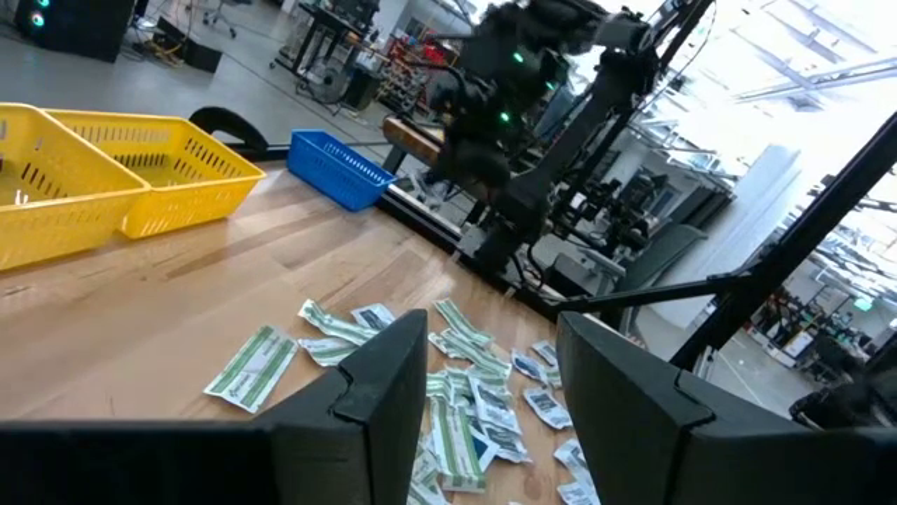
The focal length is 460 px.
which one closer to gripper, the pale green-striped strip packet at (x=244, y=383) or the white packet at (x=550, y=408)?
pale green-striped strip packet

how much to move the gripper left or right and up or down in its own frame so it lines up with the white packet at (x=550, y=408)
right 97 mm, then down 270 mm

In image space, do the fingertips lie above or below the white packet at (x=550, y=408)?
above

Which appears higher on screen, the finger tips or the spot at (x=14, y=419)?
the finger tips

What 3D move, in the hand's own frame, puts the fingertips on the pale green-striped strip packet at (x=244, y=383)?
left 149 mm, then down 127 mm, then forward 158 mm

